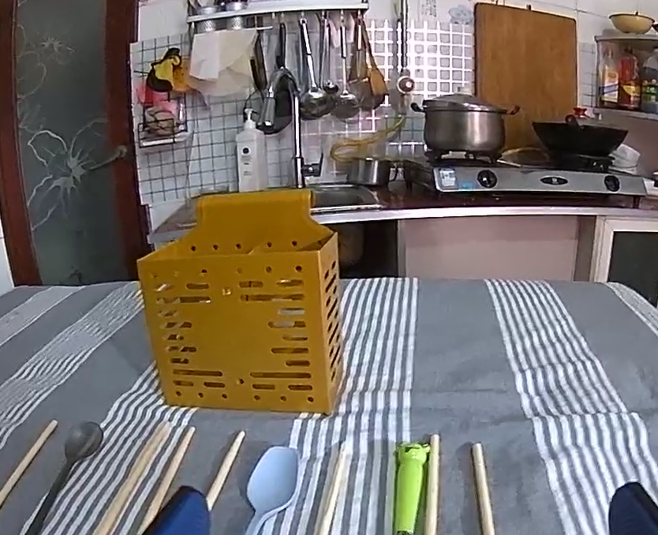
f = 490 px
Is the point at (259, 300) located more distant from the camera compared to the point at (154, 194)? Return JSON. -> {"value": false}
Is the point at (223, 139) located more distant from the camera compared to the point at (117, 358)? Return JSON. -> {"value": true}
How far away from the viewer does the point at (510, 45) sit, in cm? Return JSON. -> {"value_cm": 160}
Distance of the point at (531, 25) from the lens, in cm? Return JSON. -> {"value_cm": 158}
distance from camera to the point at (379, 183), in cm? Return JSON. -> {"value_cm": 158}
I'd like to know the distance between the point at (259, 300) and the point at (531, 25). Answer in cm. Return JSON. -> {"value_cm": 175}
